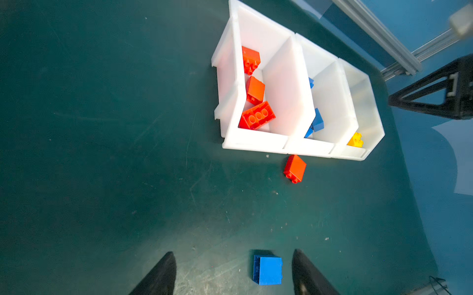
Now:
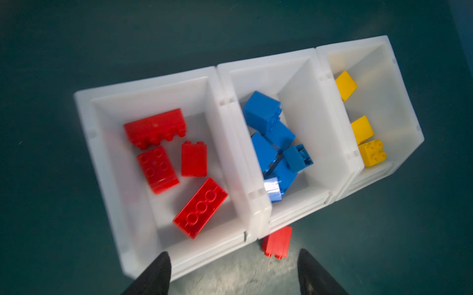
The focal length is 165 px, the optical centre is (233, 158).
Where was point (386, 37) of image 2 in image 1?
[367, 76]
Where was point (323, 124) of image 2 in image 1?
[337, 98]
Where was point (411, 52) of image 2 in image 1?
hidden
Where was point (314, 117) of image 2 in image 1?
[331, 95]
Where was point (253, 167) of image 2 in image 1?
[307, 90]
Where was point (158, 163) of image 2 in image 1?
hidden
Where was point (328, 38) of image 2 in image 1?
hidden
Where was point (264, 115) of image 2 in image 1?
hidden
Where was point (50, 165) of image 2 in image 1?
[161, 41]
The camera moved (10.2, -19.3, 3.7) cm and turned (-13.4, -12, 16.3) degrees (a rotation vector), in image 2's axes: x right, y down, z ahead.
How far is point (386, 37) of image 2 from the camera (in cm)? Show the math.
Match in image 1: (367, 76)
Lens distortion: small, but non-square pixels can throw off triangulation
Depth ≈ 22.0 cm
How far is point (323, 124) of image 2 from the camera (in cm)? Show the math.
Match in image 1: (337, 98)
Lens distortion: small
Without the rotation = (337, 98) rotated by (13.4, 12, -16.3) degrees = (380, -12)
Shift in y = -12 - 124 = -136 px
Pixels from centre = -12 - 158 = -170 px
Depth = (focal length × move down - pixels from centre × move ahead) / shift = (165 × (-19.3) - (-170) × 3.7) / (-136) = (-3184.5 - (-629)) / (-136) = -2555.5 / (-136) = 18.8 cm
